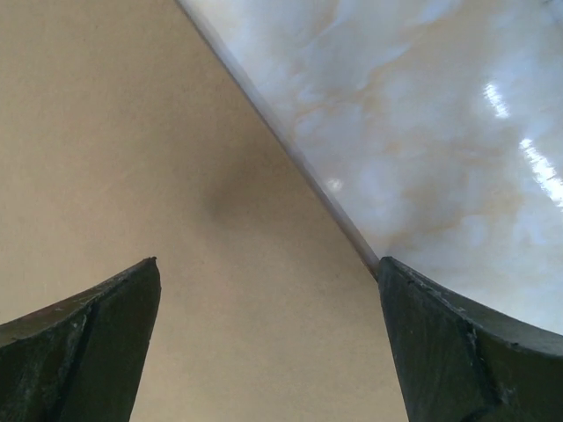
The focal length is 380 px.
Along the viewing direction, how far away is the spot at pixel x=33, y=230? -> 21.2 centimeters
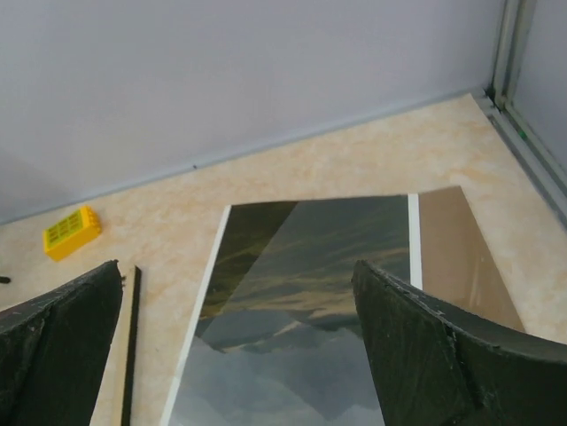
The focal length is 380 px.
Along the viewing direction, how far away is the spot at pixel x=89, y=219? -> 67.1 centimeters
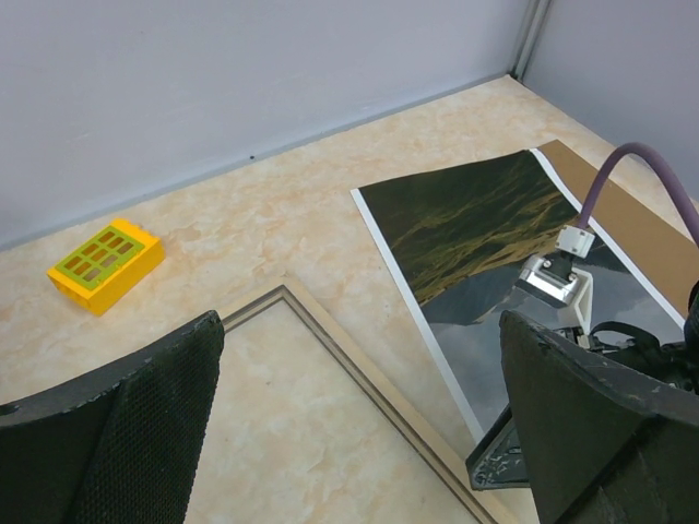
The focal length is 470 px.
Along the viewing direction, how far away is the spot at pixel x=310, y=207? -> 61.4 centimeters
